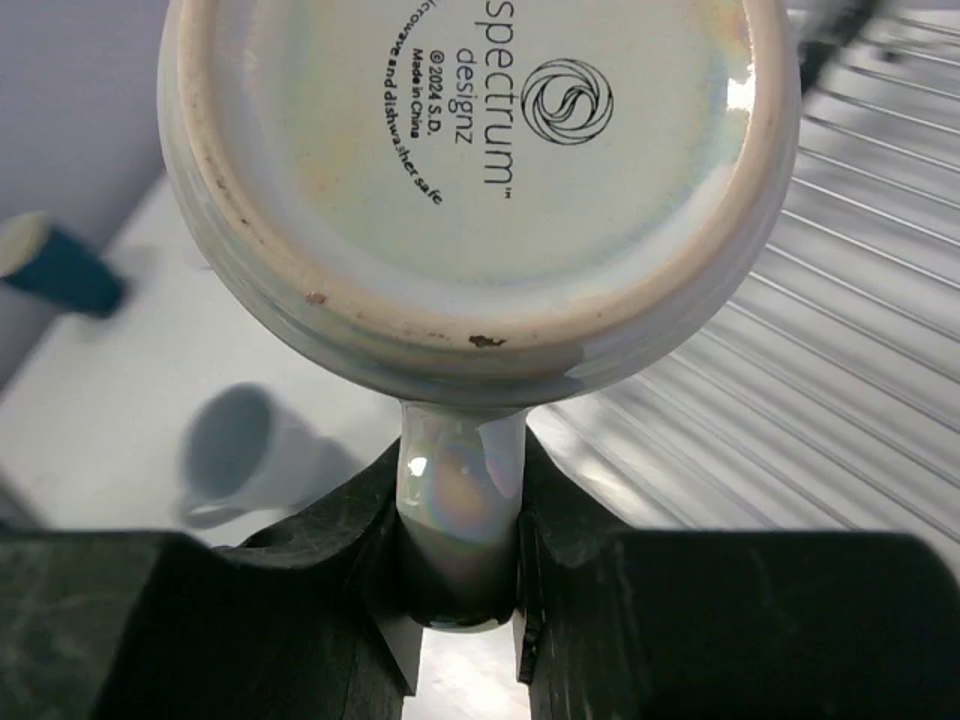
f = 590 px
One person says the white cup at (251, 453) is left of the handle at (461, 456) in the camera view; another says right. Which word did the mistaken person use: right or left?
right
Would the white cup need a longer hook than the white mug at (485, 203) to pull it in to the camera?
yes
Pulled directly away from the camera, would the white cup lead the way ahead of the handle?
yes
Suppose the planner flips the frame vertically. Which side, right or left, holds the white cup?
left
Scanning upward from the bottom edge of the image, which of the handle or the white mug do you hit last?
the white mug
